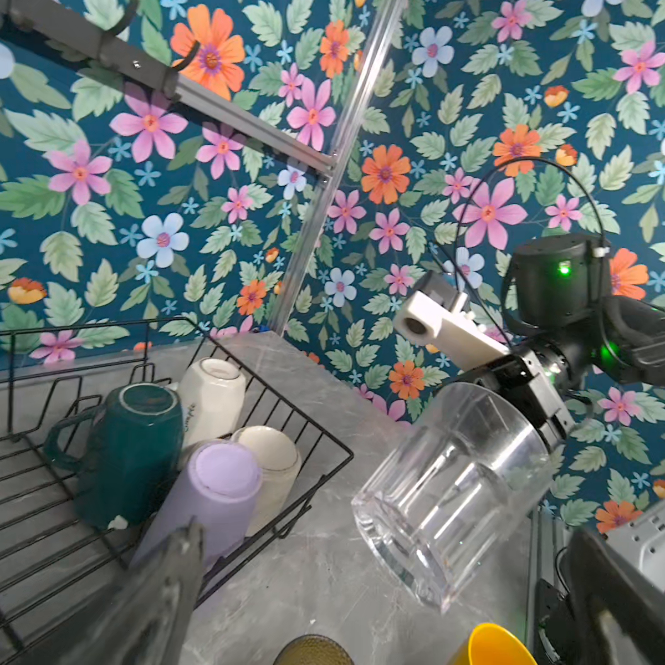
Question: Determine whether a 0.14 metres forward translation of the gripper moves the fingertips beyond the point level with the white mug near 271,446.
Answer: no

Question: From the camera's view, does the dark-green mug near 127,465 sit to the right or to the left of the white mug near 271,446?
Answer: left

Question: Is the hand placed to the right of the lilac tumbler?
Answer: yes

